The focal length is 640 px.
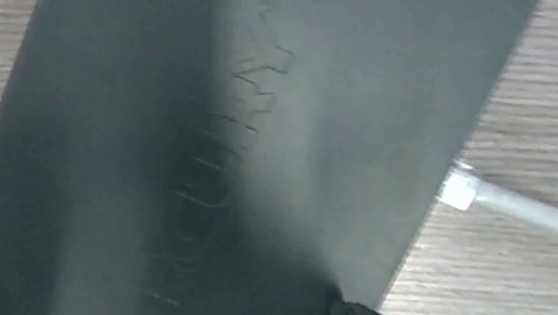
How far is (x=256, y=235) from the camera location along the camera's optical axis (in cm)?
14.9

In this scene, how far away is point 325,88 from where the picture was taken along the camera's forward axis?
14.8cm

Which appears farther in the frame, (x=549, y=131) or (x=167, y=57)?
(x=549, y=131)

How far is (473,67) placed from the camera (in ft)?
0.51

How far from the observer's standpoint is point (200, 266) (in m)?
0.15

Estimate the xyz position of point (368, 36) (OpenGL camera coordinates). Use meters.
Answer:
(0.018, 0.026, -0.149)

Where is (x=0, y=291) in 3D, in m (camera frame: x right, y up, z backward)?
(-0.064, -0.031, -0.137)

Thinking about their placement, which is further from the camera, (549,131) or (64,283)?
(549,131)

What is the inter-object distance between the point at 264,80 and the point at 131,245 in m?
0.05

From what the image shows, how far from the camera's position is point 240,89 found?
0.14m

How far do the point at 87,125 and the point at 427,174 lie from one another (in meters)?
0.08

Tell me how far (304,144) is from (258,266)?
30mm

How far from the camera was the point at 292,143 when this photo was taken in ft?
0.49

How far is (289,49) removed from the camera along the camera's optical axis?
0.479ft

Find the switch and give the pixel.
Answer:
(457, 187)

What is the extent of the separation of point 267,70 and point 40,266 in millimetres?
67

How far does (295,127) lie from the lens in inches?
5.83

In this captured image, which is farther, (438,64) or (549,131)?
(549,131)
